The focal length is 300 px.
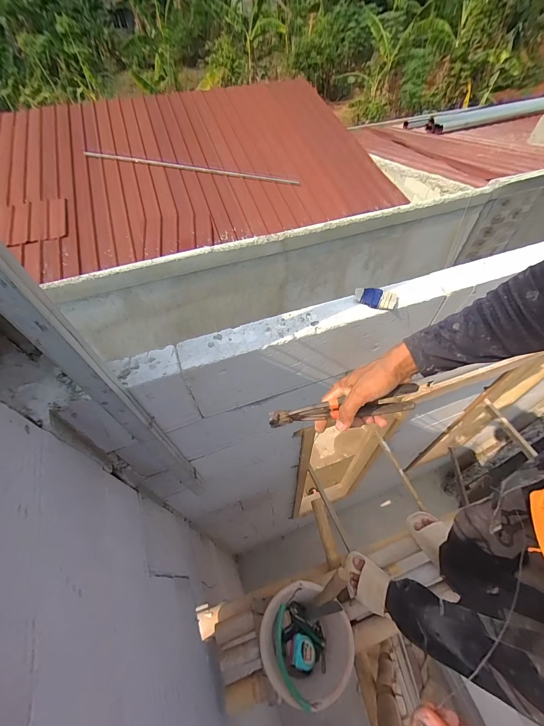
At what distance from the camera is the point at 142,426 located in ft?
1.901

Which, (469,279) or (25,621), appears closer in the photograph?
(25,621)

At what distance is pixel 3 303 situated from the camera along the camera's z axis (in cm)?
31.2

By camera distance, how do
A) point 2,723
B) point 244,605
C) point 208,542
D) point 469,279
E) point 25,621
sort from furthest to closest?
point 208,542
point 244,605
point 469,279
point 25,621
point 2,723

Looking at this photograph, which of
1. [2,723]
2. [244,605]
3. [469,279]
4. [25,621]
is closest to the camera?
[2,723]

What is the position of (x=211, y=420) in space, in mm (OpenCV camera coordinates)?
(-149, 141, 734)

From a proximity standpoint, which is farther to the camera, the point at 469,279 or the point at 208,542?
the point at 208,542

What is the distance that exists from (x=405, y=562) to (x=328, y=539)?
0.283 meters

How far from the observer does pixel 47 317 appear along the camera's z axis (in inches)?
13.79

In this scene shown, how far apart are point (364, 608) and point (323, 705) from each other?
1.010 feet

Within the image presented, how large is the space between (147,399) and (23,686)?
0.375 meters

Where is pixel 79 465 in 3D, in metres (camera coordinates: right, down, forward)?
(-0.357, 0.189, 0.551)

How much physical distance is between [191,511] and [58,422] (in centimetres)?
86.5

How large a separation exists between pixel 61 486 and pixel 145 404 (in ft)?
0.596

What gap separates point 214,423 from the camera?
2.459 ft

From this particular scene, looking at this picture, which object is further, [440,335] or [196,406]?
[196,406]

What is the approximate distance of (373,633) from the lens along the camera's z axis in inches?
38.00

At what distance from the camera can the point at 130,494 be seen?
2.448ft

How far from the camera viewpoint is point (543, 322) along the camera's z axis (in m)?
0.334

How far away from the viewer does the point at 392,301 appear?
25.02 inches

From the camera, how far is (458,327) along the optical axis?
1.230 ft

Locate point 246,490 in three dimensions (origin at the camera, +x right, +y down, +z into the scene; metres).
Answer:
(-0.112, 0.562, 1.309)

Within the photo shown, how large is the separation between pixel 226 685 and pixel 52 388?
102.3cm
